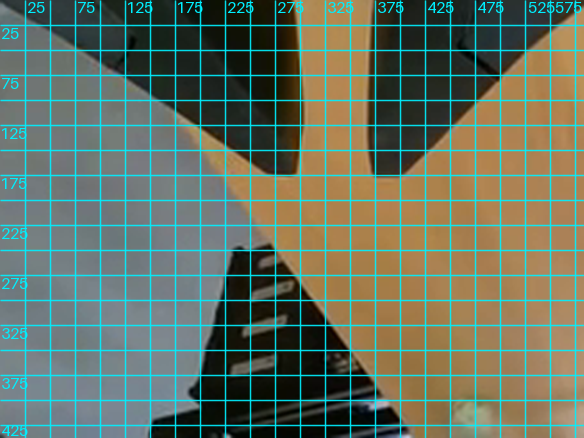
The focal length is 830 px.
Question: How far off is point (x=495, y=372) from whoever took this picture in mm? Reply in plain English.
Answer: The camera sees point (x=495, y=372) at a depth of 427 millimetres.

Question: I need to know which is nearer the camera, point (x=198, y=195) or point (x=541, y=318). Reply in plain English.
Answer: Looking at point (x=198, y=195) and point (x=541, y=318), what sits nearer the lens is point (x=541, y=318).

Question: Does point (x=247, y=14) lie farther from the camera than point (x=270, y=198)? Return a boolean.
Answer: false

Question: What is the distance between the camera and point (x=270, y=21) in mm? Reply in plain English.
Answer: In camera coordinates, point (x=270, y=21) has a depth of 92 millimetres.

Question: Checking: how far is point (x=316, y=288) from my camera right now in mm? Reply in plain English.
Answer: The z-distance from the camera to point (x=316, y=288) is 401 millimetres.

